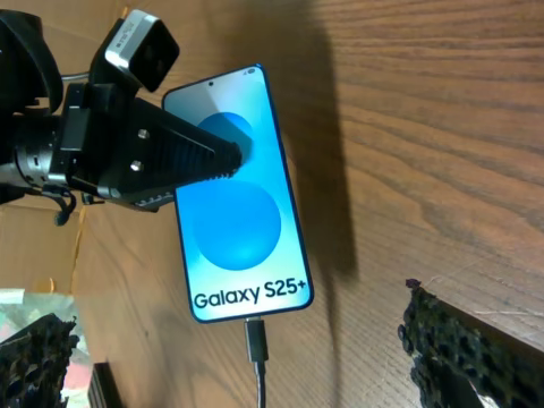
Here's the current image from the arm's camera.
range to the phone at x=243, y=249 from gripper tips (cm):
12.4
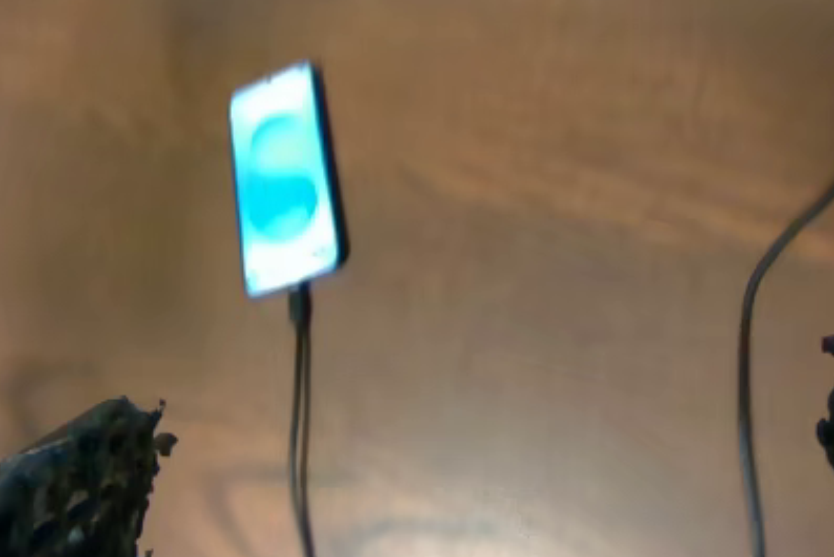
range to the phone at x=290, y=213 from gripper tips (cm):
39.0
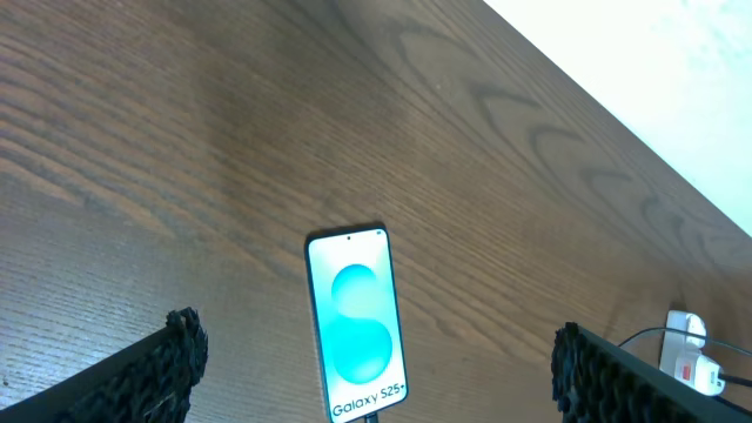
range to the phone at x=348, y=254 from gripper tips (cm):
22.9
